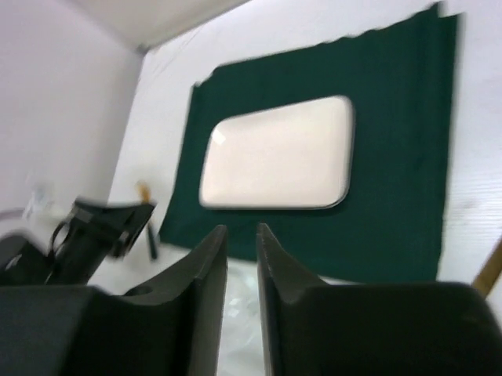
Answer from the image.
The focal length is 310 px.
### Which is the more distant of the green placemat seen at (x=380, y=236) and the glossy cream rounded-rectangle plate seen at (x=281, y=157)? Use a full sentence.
Ranking the green placemat seen at (x=380, y=236) and the glossy cream rounded-rectangle plate seen at (x=281, y=157) by depth, the farther comes out as the glossy cream rounded-rectangle plate.

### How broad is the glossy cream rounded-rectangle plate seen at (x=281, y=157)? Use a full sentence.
The glossy cream rounded-rectangle plate seen at (x=281, y=157) has a width of 15.6 cm.

